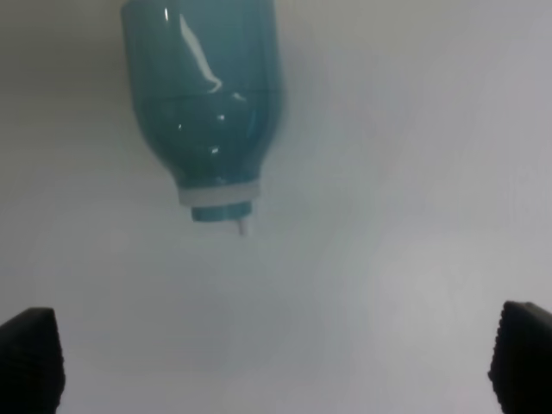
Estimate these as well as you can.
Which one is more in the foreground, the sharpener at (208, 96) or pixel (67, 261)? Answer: the sharpener at (208, 96)
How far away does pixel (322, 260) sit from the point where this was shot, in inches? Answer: 11.0 in
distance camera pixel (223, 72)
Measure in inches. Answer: 7.4 in
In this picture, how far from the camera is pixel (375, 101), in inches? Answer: 10.6 in
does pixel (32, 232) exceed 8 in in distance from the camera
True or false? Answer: true
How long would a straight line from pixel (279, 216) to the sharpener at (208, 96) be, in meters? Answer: 0.102 m
